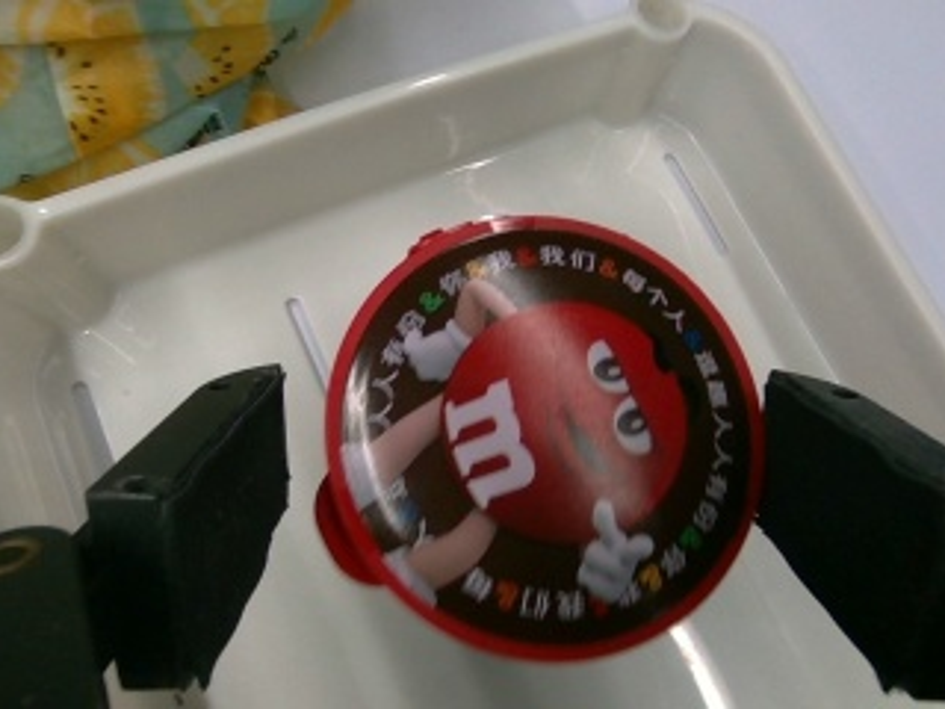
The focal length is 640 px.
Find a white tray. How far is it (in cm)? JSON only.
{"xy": [104, 293], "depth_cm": 16.0}
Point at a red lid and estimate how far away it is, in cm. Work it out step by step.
Pixel: (538, 494)
Opposite edges: (447, 631), (640, 245)
Size in the image = sqrt((640 - 447)**2 + (631 - 245)**2) = 432 px
Real size ~ 5.6 cm
Distance = focal length * real size / size in the image = 640 * 5.6 / 432 = 8.3 cm
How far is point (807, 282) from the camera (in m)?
0.178
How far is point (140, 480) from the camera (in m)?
0.066
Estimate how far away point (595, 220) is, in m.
0.187
